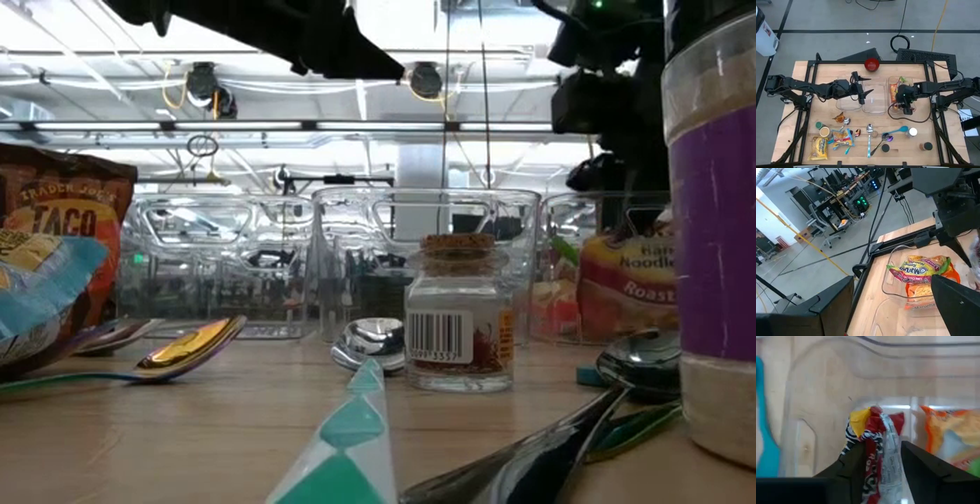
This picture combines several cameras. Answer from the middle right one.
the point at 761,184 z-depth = 543.7 cm
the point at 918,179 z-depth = 19.5 cm
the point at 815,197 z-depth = 418.8 cm
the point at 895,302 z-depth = 42.5 cm
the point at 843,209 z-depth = 472.8 cm
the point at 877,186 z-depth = 563.8 cm
